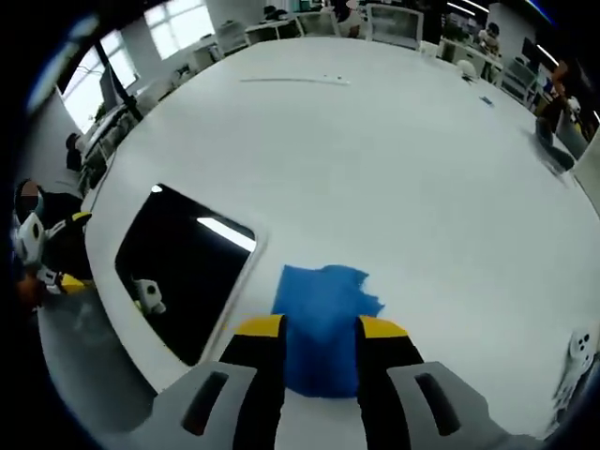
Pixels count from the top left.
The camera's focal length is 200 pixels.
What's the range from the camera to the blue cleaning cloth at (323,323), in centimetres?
13.0

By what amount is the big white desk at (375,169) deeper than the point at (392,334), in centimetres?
13.3

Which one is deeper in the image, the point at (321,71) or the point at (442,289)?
point at (321,71)

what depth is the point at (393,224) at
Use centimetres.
18.0

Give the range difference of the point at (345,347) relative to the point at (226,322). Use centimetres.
-3.3

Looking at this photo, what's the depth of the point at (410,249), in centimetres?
16.7

